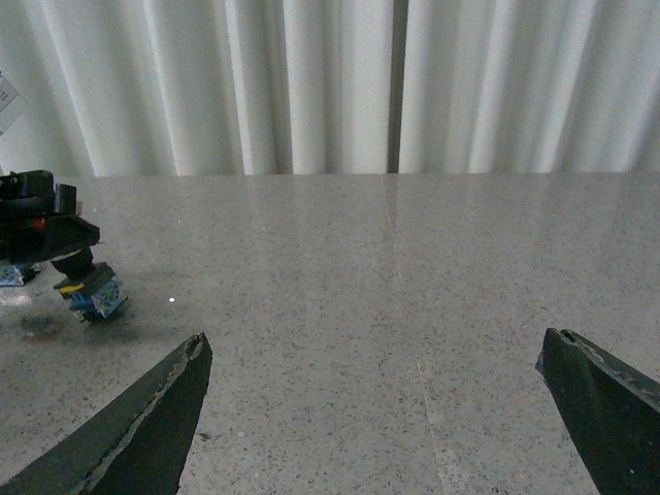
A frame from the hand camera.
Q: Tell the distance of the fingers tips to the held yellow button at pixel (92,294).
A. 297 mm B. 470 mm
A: A
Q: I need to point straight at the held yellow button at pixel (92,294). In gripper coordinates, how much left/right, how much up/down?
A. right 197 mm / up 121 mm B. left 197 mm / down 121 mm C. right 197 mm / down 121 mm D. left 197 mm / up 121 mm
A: B
